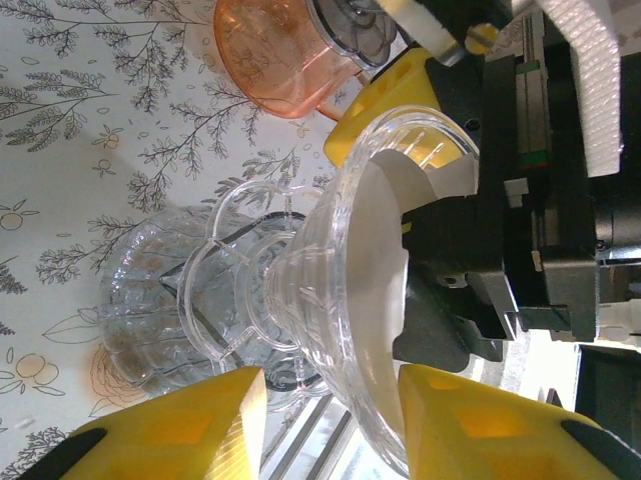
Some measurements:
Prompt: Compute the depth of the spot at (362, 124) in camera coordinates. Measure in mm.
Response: 166

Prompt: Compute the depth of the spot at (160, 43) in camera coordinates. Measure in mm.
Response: 244

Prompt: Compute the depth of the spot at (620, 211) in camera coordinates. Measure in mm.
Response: 95

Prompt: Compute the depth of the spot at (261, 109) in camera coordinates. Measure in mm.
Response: 298

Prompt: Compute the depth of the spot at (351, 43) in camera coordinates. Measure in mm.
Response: 230

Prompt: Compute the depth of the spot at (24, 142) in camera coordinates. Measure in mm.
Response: 186

